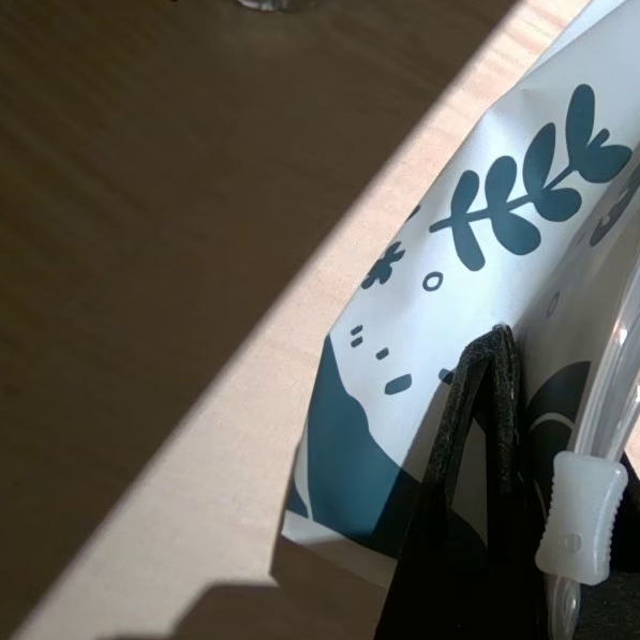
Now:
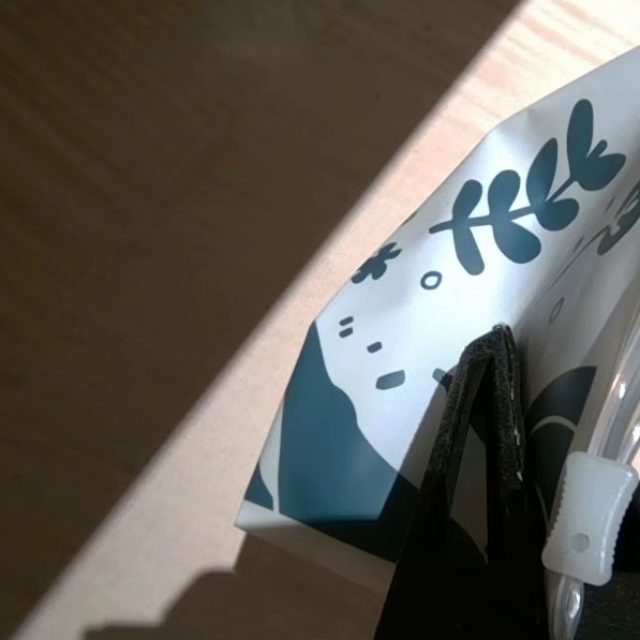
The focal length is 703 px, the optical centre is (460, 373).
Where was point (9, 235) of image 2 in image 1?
[7, 248]
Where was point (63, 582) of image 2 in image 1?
[60, 585]
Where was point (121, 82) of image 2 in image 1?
[116, 98]
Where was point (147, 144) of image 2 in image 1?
[141, 158]
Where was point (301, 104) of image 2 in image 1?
[292, 118]
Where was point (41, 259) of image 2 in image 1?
[38, 272]
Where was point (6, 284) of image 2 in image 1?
[5, 296]
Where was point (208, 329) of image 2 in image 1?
[201, 338]
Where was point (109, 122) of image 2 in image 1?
[105, 138]
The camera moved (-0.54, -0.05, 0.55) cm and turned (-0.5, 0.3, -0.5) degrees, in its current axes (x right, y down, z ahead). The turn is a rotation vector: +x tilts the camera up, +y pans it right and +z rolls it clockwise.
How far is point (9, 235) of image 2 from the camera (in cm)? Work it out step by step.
Same point in image 1: (7, 248)
Lens distortion: small
Corrected for the turn = (7, 248) rotated by (0.5, -0.3, 0.5) degrees = (2, 237)
Shift in x = 2 - 9 = -7 px, too small to triangulate
Estimated depth ≈ 21.2 cm
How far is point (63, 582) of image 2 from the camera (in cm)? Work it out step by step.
Same point in image 1: (60, 585)
Lens distortion: small
Corrected for the turn = (60, 585) rotated by (0.5, -0.3, 0.5) degrees = (54, 575)
Shift in x = 54 - 63 = -9 px, too small to triangulate
Estimated depth ≈ 18.7 cm
